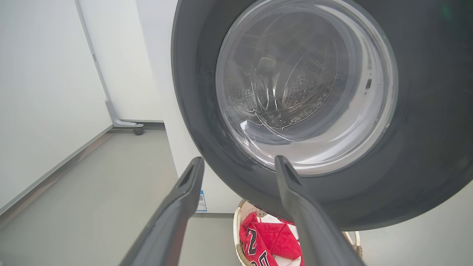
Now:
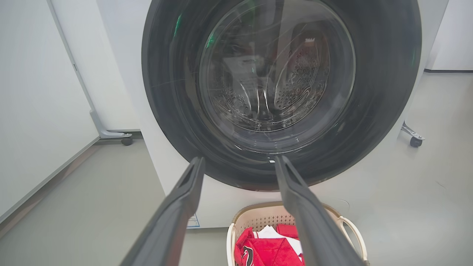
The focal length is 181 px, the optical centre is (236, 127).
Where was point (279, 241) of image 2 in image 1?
[280, 226]
